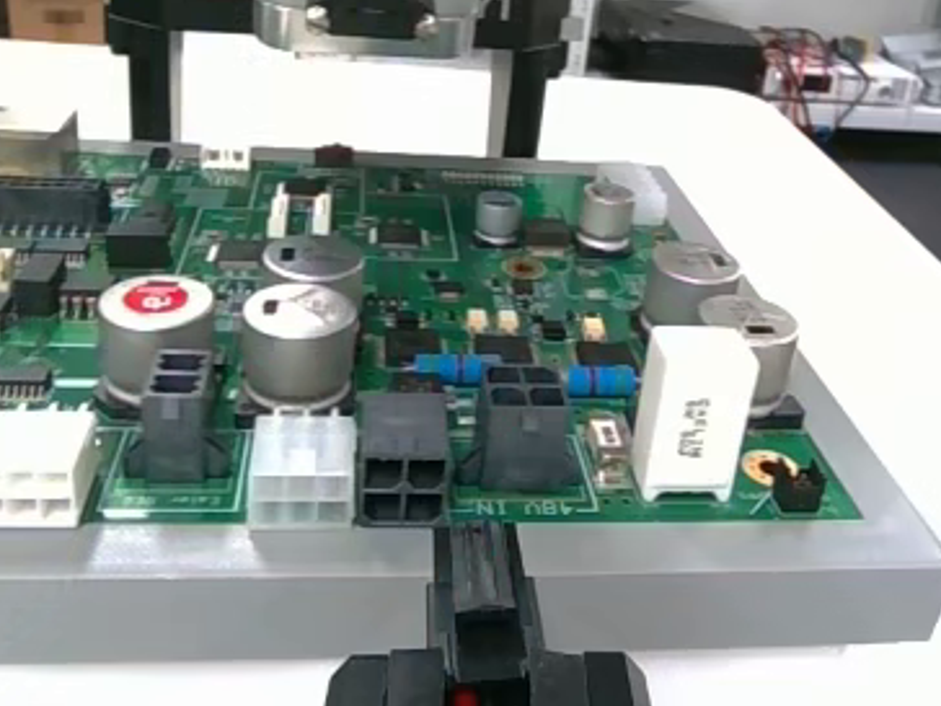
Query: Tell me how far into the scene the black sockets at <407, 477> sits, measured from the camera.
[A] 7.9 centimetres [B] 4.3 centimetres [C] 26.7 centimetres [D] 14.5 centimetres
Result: D
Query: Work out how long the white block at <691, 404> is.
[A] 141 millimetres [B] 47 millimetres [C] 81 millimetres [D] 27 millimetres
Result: D
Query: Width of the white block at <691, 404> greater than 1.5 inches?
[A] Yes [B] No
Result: B
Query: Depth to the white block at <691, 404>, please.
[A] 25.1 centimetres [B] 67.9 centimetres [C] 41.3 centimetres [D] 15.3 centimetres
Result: D
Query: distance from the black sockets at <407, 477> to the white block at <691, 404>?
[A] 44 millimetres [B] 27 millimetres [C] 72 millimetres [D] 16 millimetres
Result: A
